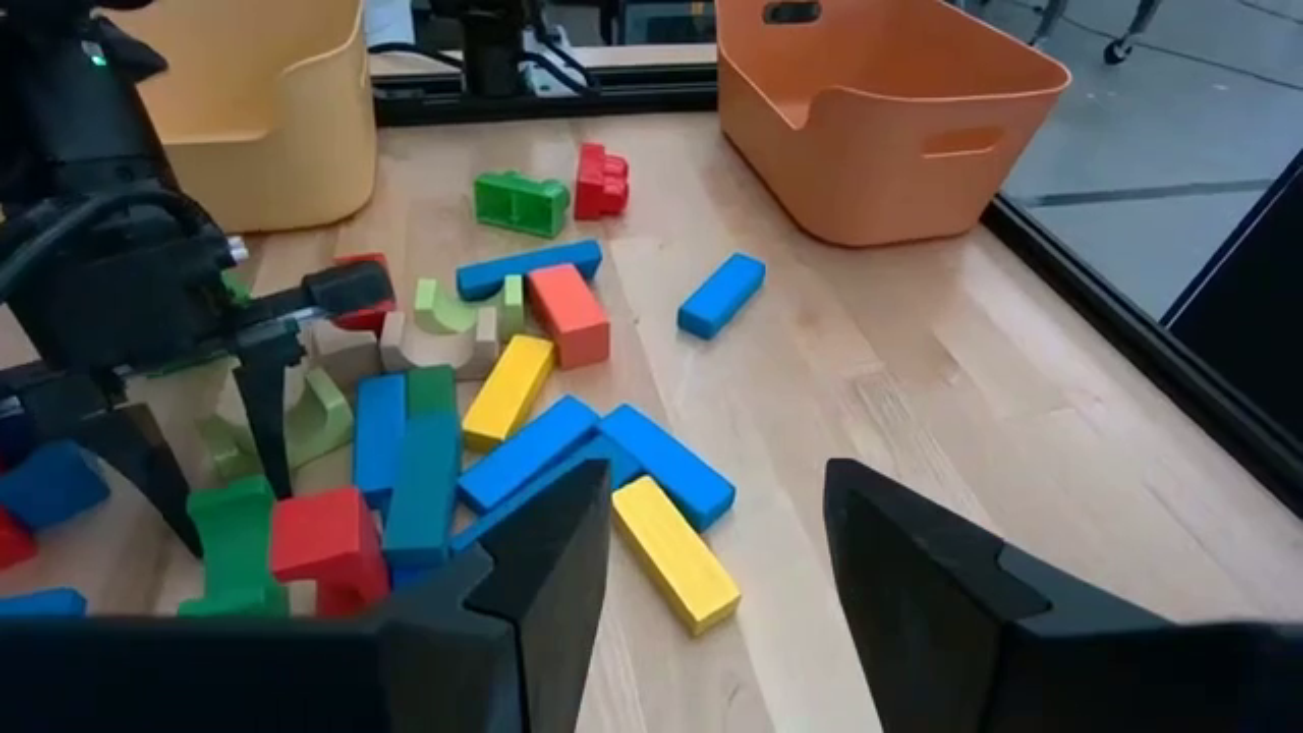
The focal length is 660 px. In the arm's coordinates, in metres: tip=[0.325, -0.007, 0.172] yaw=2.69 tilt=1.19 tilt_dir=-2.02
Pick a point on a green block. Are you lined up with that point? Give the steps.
Green block: at (522, 204)
Spot straight below the gripper: below the image
Error right in the image ~ -0.107 m
Error up in the image ~ 0.356 m
Image right, in the arm's axes = (cos(yaw), sin(yaw)) = (cos(2.69), sin(2.69)) = (-0.900, 0.436)
Image up, in the arm's axes = (-sin(yaw), cos(yaw)) = (-0.436, -0.900)
Move = error right * image right + error up * image up = -0.107 * (-0.900, 0.436) + 0.356 * (-0.436, -0.900) = (-0.059, -0.367) m
Goal = tip + move = (0.325, -0.007) + (-0.059, -0.367) = (0.266, -0.374) m
Length of the move = sqrt((-0.059)**2 + (-0.367)**2) = 0.372 m
Lined up (within 0.02 m)? 0.372 >= 0.02, so no
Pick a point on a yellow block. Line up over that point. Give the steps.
Yellow block: at (699, 589)
Spot straight below the gripper: below the image
Error right in the image ~ 0.006 m
Error up in the image ~ 0.074 m
Image right, in the arm's axes = (cos(yaw), sin(yaw)) = (cos(2.69), sin(2.69)) = (-0.900, 0.436)
Image up, in the arm's axes = (-sin(yaw), cos(yaw)) = (-0.436, -0.900)
Move = error right * image right + error up * image up = 0.006 * (-0.900, 0.436) + 0.074 * (-0.436, -0.900) = (-0.038, -0.064) m
Goal = tip + move = (0.325, -0.007) + (-0.038, -0.064) = (0.287, -0.071) m
Length of the move = sqrt((-0.038)**2 + (-0.064)**2) = 0.074 m
Lined up before moving (within 0.02 m)? 0.074 >= 0.02, so no
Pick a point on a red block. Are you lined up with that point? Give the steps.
Red block: at (603, 170)
Spot straight below the gripper: below the image
Error right in the image ~ -0.052 m
Error up in the image ~ 0.395 m
Image right, in the arm's axes = (cos(yaw), sin(yaw)) = (cos(2.69), sin(2.69)) = (-0.900, 0.436)
Image up, in the arm's axes = (-sin(yaw), cos(yaw)) = (-0.436, -0.900)
Move = error right * image right + error up * image up = -0.052 * (-0.900, 0.436) + 0.395 * (-0.436, -0.900) = (-0.125, -0.378) m
Goal = tip + move = (0.325, -0.007) + (-0.125, -0.378) = (0.200, -0.385) m
Length of the move = sqrt((-0.125)**2 + (-0.378)**2) = 0.398 m
Lined up (within 0.02 m)? 0.398 >= 0.02, so no
